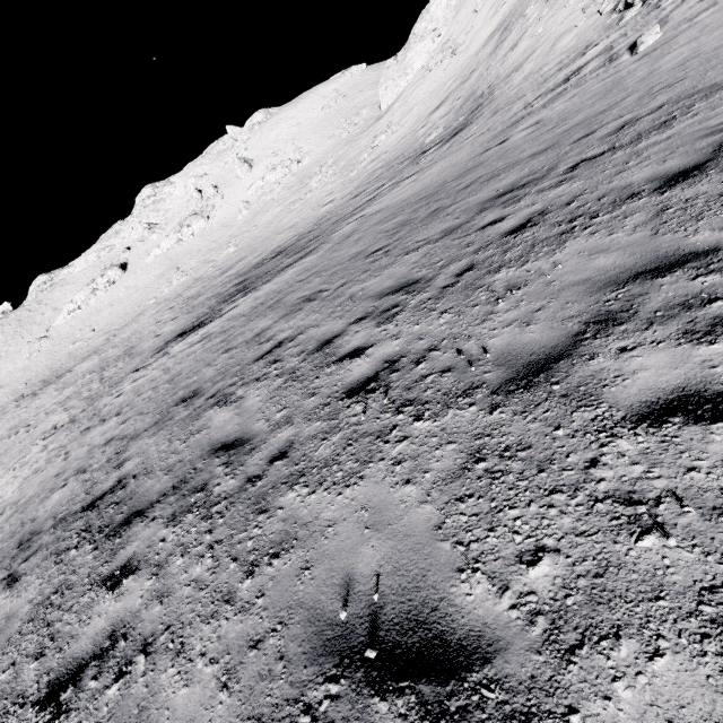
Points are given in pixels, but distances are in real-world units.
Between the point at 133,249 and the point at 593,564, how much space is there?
2810 inches

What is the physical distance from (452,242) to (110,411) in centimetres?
1505

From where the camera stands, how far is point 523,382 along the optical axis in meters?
3.33

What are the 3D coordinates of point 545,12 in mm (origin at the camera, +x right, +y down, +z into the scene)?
(11386, -21616, 22422)

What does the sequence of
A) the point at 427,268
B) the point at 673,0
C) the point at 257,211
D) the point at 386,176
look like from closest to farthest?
the point at 427,268
the point at 673,0
the point at 386,176
the point at 257,211

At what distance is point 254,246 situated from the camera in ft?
125

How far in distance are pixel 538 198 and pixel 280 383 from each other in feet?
20.1

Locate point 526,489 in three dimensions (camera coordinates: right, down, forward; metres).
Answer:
(1.14, 0.88, 2.48)

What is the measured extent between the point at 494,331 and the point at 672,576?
2.85 meters

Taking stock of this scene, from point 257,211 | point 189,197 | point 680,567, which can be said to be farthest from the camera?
point 189,197

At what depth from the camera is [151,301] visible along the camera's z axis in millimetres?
44469

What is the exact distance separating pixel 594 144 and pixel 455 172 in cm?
721

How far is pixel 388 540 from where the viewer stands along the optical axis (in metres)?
2.73

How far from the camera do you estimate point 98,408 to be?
18.2 m

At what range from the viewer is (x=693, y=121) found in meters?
6.20

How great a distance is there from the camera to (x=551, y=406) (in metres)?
2.94

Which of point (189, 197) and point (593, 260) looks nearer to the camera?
point (593, 260)

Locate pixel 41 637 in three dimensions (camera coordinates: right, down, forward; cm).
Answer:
(-370, 319, 418)

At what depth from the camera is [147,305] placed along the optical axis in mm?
44625

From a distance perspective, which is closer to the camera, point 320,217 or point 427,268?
point 427,268

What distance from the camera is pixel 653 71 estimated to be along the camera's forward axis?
10227 mm

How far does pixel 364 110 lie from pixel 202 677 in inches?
2135

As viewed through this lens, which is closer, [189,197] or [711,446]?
[711,446]
